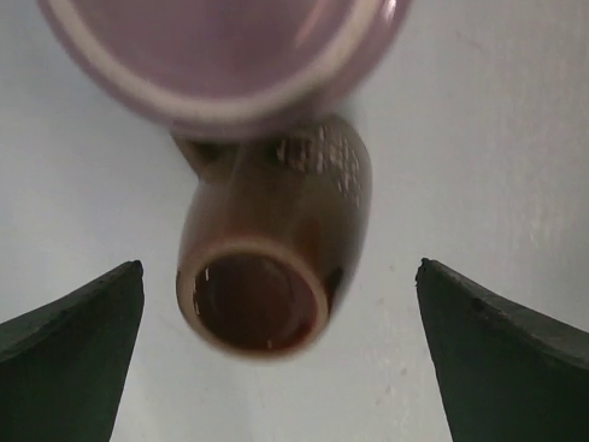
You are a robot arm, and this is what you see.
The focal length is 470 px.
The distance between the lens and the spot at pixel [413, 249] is 20.5 centimetres.
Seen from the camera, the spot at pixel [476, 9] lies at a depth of 15.8 centimetres.
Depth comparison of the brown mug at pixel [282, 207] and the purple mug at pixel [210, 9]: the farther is the brown mug.
